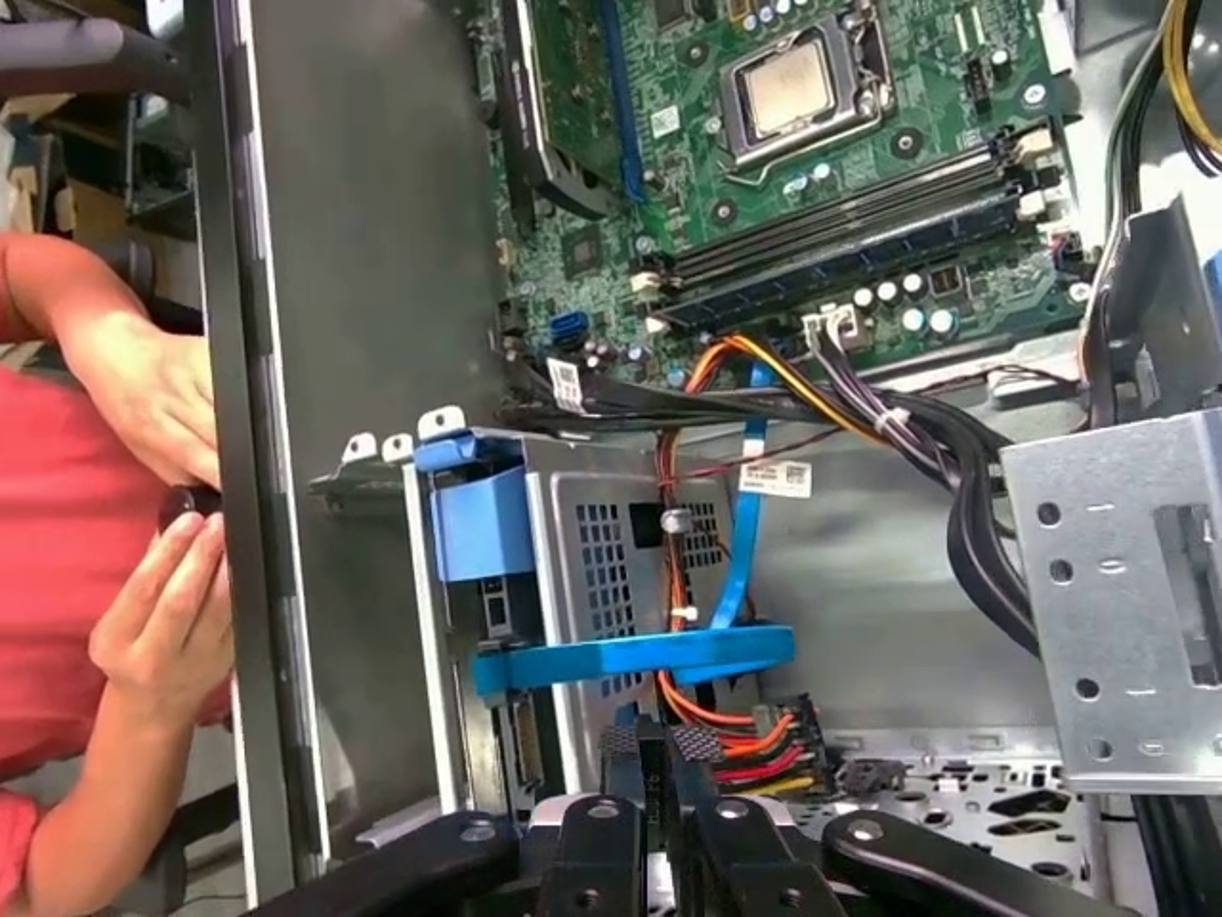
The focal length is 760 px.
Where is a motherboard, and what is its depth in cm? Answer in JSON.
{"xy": [778, 170], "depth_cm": 31.5}
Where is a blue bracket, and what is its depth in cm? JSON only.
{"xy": [745, 648], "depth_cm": 17.5}
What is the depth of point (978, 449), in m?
0.212
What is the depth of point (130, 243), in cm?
76.1
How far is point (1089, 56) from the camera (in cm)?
26.7
